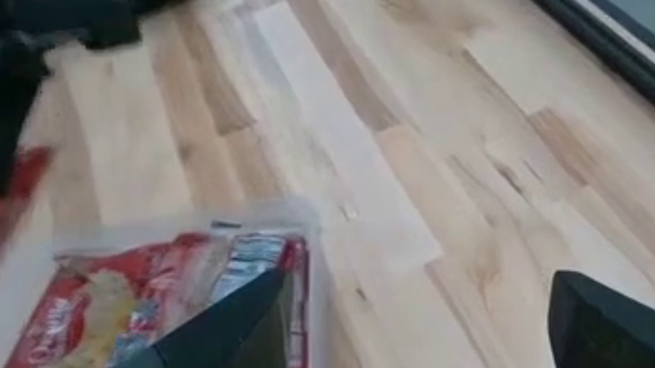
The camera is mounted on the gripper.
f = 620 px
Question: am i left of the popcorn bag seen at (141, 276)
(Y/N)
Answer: N.

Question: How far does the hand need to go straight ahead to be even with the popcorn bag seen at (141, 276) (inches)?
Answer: 11.6 inches.

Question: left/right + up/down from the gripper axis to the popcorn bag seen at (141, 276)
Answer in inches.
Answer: Left: 6.7 inches and down: 6.1 inches.

